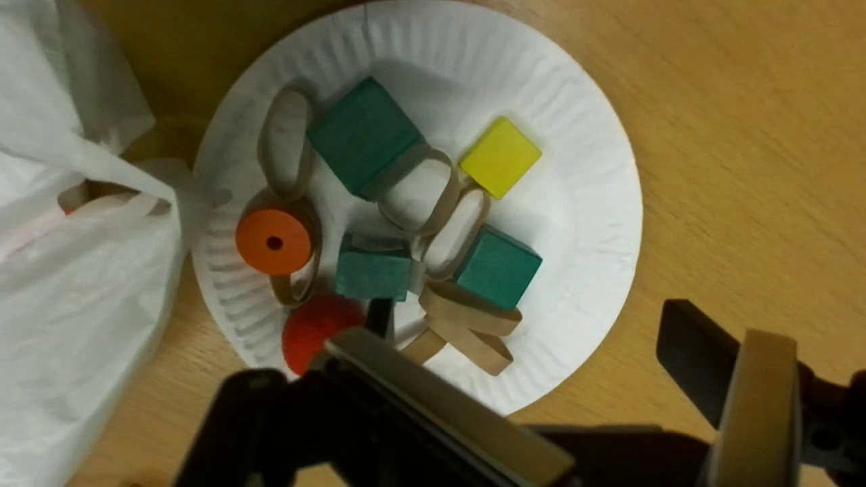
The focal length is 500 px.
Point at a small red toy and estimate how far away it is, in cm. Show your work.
Position in the image: (329, 313)
Opposite edges: (283, 354), (351, 299)
Size in pixels = sqrt((351 - 283)^2 + (354 - 299)^2) = 87 px
Real size ≈ 4.2 cm
Depth = focal length * real size / size in pixels = 500 * 4.2 / 87 = 24.1 cm
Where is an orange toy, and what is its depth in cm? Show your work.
Position in the image: (272, 235)
Opposite edges: (236, 241), (310, 241)
Size in pixels = 310 - 236 = 74 px
Real size ≈ 3.4 cm
Depth = focal length * real size / size in pixels = 500 * 3.4 / 74 = 23.0 cm
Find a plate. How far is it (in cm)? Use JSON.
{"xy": [467, 68], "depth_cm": 23.6}
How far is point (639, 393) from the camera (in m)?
0.301
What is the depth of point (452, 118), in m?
0.245
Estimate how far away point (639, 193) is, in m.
0.257
